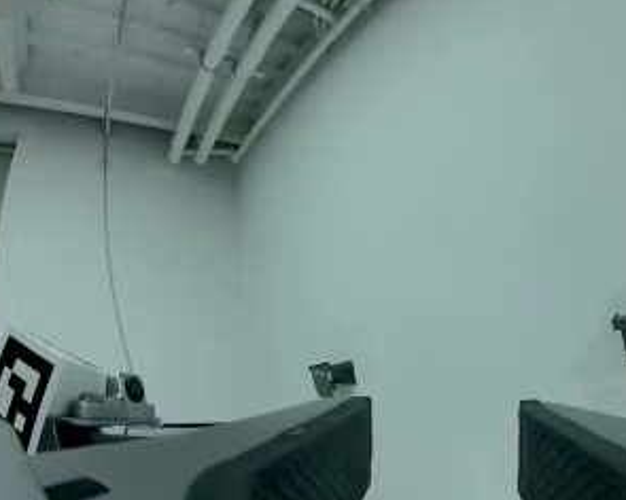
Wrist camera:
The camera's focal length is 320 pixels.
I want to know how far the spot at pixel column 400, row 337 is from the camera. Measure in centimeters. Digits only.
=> 109.5
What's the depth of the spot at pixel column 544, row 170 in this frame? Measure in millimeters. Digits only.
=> 646
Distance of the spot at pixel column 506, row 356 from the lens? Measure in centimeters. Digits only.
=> 72.7
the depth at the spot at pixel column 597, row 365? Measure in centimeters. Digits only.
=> 50.8
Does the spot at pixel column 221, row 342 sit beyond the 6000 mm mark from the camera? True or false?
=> false
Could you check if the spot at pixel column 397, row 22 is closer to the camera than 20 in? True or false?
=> false
